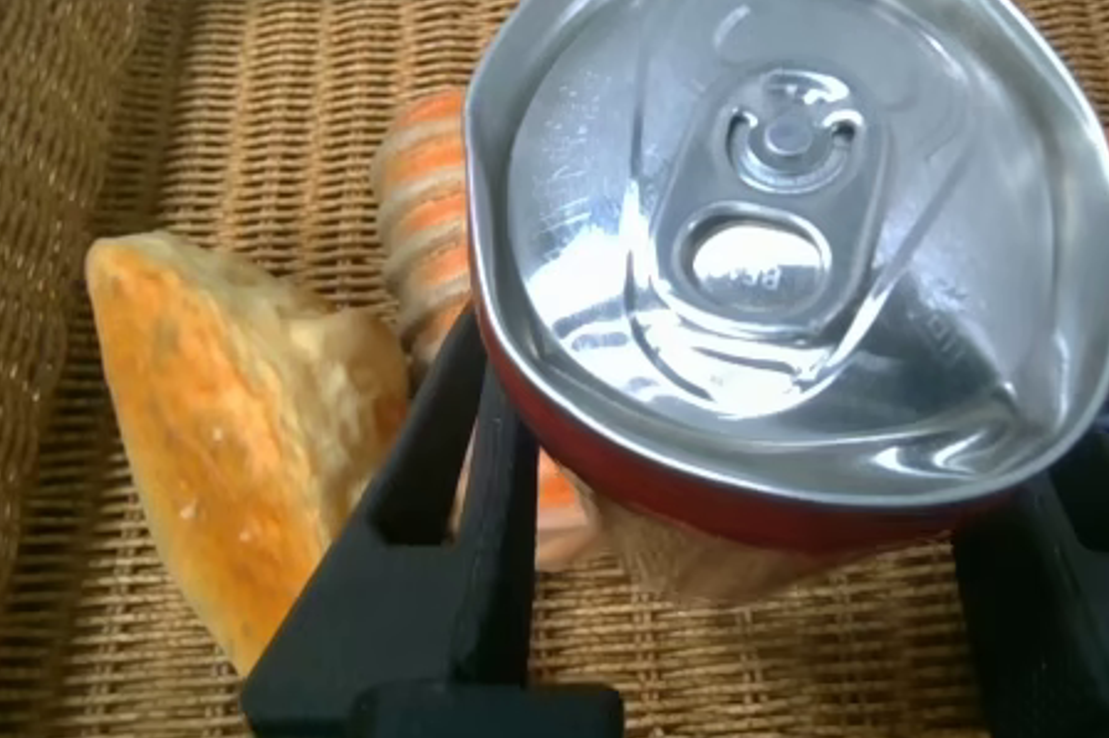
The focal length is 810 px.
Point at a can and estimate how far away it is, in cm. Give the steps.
Position in the image: (803, 246)
Edge pixels: (483, 325), (1096, 123)
Span in the image = √((1096 − 483)² + (325 − 123)²) = 645 px
Physical span ≈ 7.4 cm
Depth = focal length × physical span / span in the image = 810 × 7.4 / 645 = 9.3 cm
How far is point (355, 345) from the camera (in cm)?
18.8
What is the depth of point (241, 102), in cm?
29.3
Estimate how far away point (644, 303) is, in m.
0.09
